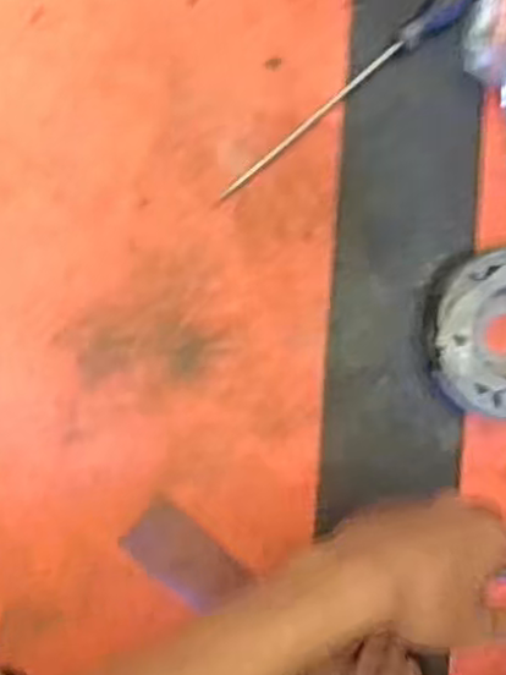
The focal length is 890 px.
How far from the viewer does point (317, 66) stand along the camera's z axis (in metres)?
0.648

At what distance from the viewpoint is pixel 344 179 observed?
64.8 centimetres

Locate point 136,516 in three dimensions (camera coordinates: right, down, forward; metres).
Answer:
(-0.082, 0.126, 0.615)

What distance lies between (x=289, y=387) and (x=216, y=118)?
0.196 metres

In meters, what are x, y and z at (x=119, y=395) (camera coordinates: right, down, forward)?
(-0.095, 0.041, 0.621)

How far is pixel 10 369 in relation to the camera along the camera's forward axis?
608mm

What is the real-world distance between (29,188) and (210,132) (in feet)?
0.437

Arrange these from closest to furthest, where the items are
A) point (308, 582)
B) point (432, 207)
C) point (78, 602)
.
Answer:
point (308, 582) < point (78, 602) < point (432, 207)

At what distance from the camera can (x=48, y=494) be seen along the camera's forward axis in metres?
0.607

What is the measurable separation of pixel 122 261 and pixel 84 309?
0.044m

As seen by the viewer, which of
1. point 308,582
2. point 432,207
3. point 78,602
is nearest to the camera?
point 308,582

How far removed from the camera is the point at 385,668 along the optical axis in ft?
2.013

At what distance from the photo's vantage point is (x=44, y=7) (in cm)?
61.7

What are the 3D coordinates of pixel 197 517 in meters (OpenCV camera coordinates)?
(-0.040, 0.128, 0.623)

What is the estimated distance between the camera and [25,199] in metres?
0.614

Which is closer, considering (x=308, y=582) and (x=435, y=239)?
(x=308, y=582)

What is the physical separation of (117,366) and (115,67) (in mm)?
208

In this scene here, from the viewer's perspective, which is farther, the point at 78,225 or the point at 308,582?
the point at 78,225

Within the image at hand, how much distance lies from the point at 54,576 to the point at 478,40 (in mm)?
479

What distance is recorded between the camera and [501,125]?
0.658m

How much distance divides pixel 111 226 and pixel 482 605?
1.131ft

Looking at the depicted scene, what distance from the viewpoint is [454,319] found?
627mm
